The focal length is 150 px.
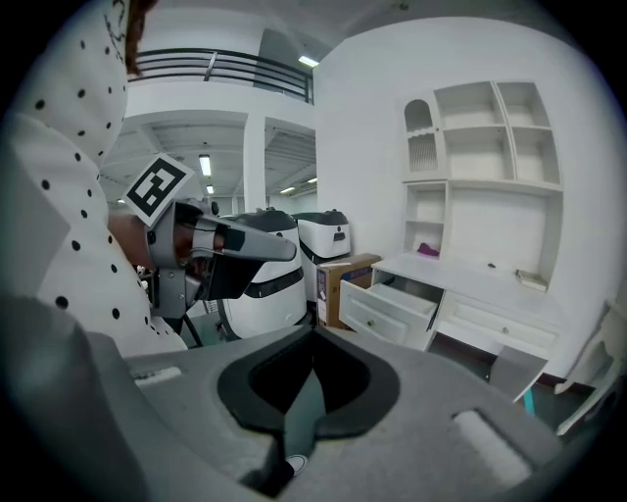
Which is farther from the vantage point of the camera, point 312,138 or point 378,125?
point 312,138

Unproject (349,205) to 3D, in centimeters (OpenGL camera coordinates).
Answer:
(40.7, 53.4, -163.2)

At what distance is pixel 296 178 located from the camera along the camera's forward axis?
4679mm

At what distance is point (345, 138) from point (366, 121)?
33.7 centimetres

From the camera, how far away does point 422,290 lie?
3.233 feet

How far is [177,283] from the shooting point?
0.113 meters

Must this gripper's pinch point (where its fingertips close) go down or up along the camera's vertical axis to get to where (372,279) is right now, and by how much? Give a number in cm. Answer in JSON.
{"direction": "down", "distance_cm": 11.0}

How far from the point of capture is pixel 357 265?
1110mm

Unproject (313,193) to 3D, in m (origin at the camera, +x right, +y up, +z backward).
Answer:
(-0.026, 1.964, -4.793)

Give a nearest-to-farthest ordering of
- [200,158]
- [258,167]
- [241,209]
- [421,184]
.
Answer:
[421,184] < [258,167] < [200,158] < [241,209]

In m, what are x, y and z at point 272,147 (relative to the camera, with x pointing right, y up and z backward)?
(-0.891, 2.273, -2.777)

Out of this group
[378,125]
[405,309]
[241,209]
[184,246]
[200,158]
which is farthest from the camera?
[241,209]

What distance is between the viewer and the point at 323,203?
200.6 centimetres

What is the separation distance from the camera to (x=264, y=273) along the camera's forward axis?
87.1 cm

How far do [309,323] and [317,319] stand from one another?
82 millimetres

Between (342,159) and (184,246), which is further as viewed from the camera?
(342,159)

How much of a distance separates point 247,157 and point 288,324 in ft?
5.950

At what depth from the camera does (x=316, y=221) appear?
4.184 ft

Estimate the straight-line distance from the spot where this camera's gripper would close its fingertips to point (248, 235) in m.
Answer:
0.096

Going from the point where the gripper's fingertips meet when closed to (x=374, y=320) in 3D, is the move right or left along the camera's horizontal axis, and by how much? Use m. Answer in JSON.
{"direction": "right", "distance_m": 0.242}

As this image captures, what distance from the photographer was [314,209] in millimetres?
4860

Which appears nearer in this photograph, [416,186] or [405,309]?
[405,309]

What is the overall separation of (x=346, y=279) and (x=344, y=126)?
1754 mm

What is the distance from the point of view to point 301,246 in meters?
1.358

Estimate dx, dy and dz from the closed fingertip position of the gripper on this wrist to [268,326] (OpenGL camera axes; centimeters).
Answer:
(-28.9, -44.3, -78.9)

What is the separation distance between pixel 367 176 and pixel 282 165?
11.127 ft

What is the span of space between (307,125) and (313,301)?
241.3cm
